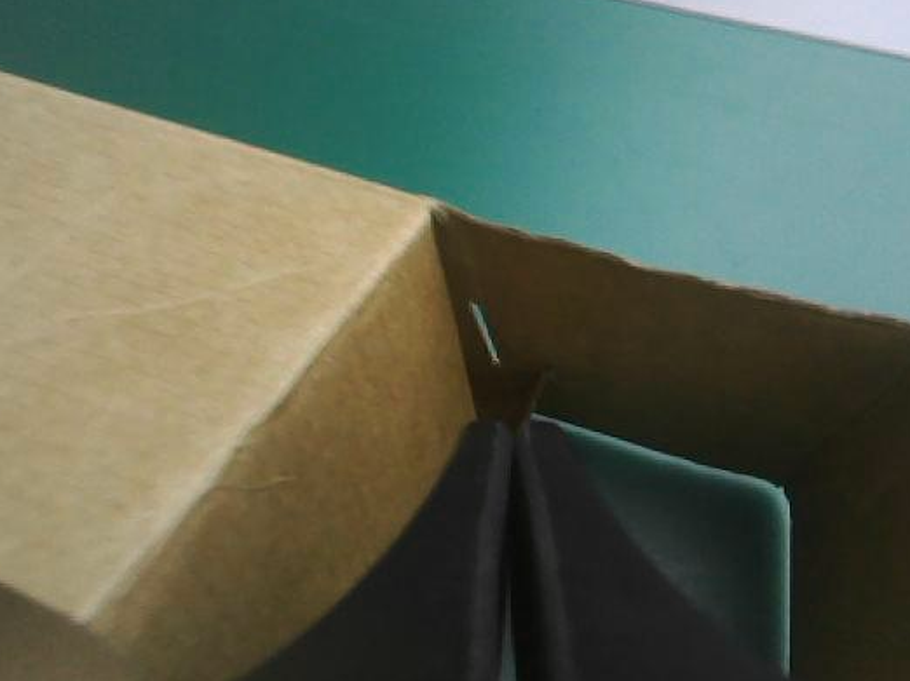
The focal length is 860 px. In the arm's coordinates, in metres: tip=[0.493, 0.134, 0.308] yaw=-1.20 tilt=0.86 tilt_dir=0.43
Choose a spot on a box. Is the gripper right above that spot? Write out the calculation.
Box: at (225, 349)
Spot straight below the gripper: (539, 633)
Error right in the picture ≈ -0.052 m
Error up in the picture ≈ 0.028 m
Picture right, in the arm's axes = (cos(yaw), sin(yaw)) = (cos(-1.20), sin(-1.20)) = (0.362, -0.932)
Picture up, in the arm's axes = (-sin(yaw), cos(yaw)) = (0.932, 0.362)
Move = error right × picture right + error up × picture up = -0.052 × (0.362, -0.932) + 0.028 × (0.932, 0.362) = (0.007, 0.059) m
Target = tip + move = (0.493, 0.134) + (0.007, 0.059) = (0.500, 0.193) m
Distance to move = √(0.007² + 0.059²) = 0.059 m
Lined up (within 0.02 m)? 0.059 ≥ 0.02, so no
